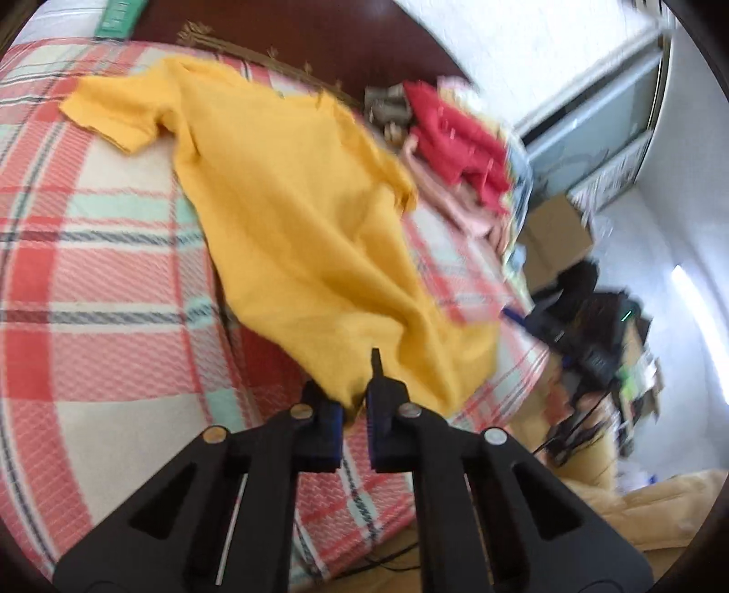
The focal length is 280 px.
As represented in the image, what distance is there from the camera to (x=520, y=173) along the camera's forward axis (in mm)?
539

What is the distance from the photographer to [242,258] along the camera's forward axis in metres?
0.156

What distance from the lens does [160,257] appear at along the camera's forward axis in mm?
129

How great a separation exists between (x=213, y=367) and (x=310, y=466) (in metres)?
0.081

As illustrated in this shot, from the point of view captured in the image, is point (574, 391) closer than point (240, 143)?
No

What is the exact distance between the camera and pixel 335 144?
0.317 metres

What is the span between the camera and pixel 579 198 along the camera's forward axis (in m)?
1.317

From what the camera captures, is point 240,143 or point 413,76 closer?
point 240,143

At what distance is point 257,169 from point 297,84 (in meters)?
0.360

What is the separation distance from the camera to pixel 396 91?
0.433 metres

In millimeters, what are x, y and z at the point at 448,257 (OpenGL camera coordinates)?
(141, 47, -402)

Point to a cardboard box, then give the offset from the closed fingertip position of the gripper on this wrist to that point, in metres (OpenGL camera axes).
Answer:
(553, 233), offset (0.992, 0.308, -0.985)

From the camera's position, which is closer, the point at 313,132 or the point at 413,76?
the point at 313,132

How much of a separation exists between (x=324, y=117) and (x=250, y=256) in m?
0.288

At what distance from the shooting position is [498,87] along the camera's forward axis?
55.3 centimetres

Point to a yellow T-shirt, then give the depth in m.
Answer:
[295, 219], 0.167 m

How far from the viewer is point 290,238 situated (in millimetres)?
166

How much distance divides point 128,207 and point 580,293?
1.963 meters

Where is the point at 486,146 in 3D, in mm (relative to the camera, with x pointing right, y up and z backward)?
(252, 271, -441)
